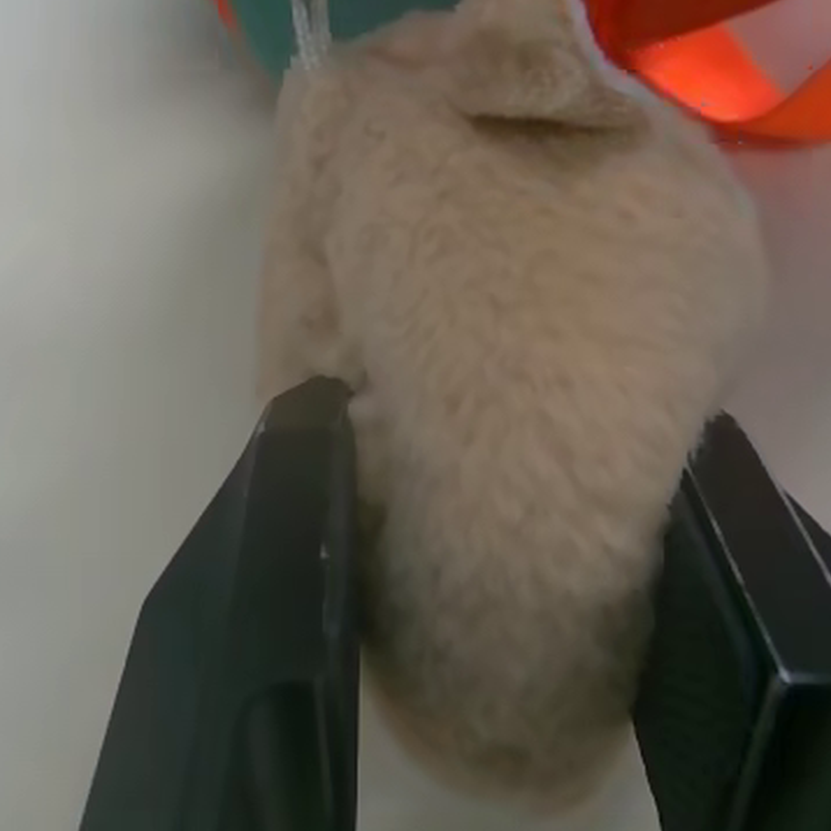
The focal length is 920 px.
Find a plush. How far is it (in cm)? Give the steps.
Pixel: (514, 247)
Endpoints: (358, 447), (764, 293)
Apparent size = √((764 - 358)² + (447 - 293)²) = 434 px
Real size ≈ 4.0 cm
Depth = focal length × real size / apparent size = 920 × 4.0 / 434 = 8.5 cm
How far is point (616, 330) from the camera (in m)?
0.07
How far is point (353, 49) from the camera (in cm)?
9.7
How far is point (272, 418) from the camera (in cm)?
7.7
